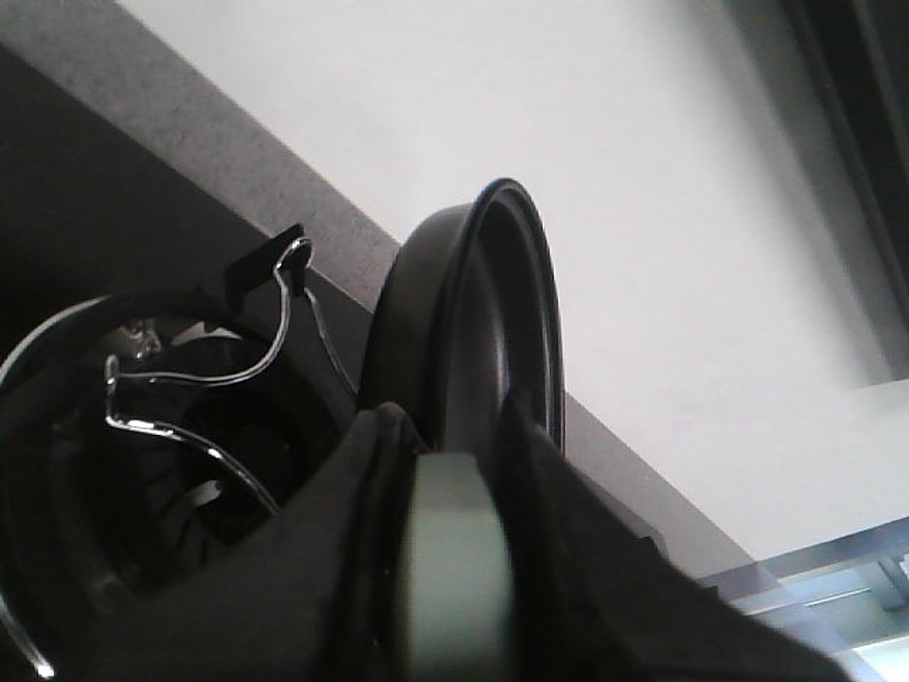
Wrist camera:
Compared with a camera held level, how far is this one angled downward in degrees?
26

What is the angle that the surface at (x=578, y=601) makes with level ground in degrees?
75

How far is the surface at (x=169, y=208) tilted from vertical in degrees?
89

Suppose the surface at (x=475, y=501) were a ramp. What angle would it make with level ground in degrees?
53

